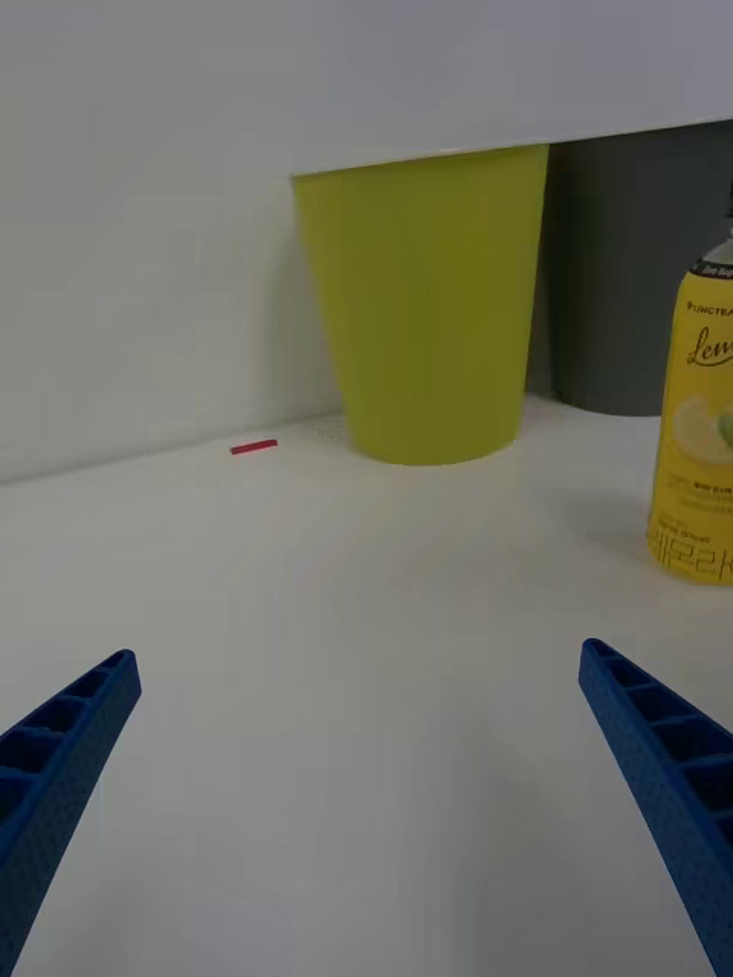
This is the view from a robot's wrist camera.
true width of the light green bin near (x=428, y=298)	16.7 centimetres
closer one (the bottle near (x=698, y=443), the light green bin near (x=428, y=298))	the bottle
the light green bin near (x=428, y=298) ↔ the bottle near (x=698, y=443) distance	21.1 centimetres
